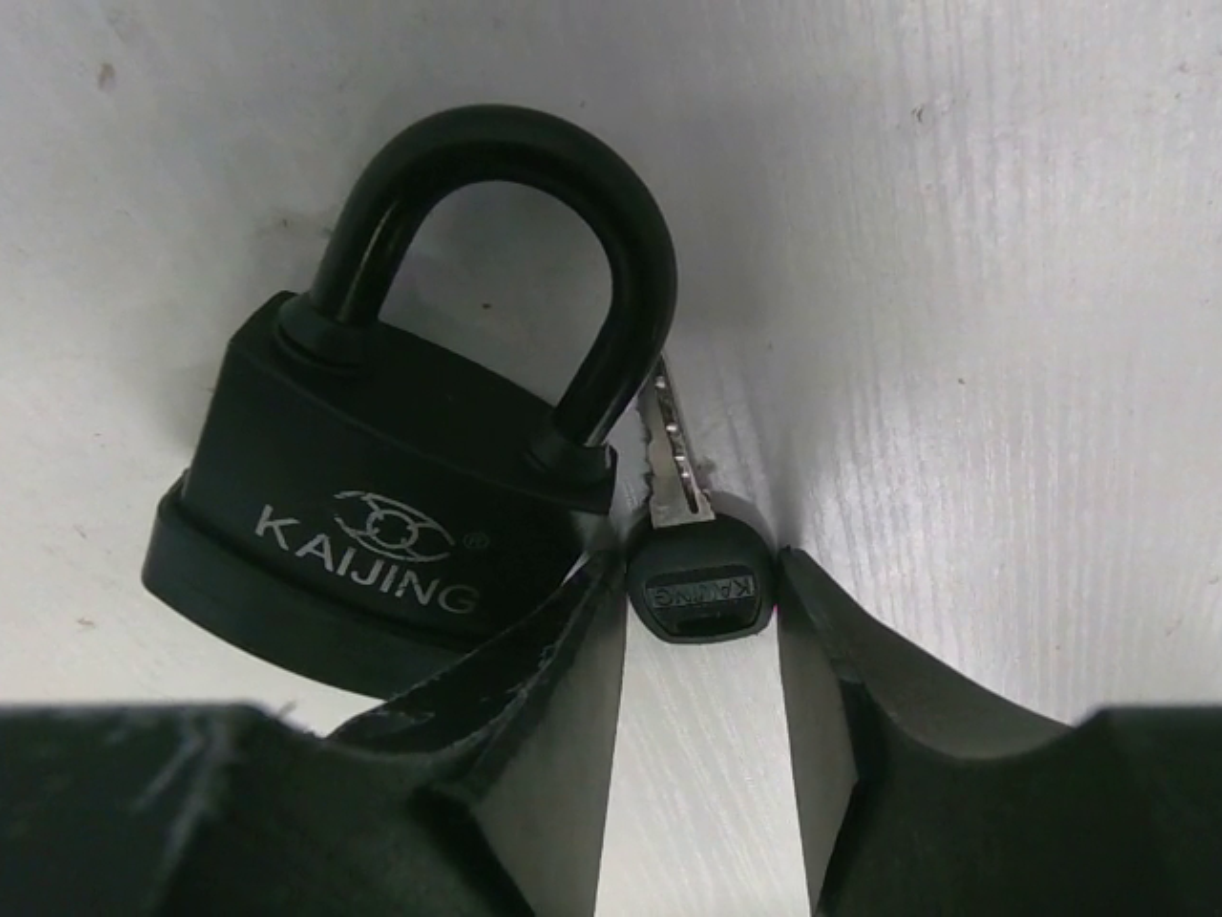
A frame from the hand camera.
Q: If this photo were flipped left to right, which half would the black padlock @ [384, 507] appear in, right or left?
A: right
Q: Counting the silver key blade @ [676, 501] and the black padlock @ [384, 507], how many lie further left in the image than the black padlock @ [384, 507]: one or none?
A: none
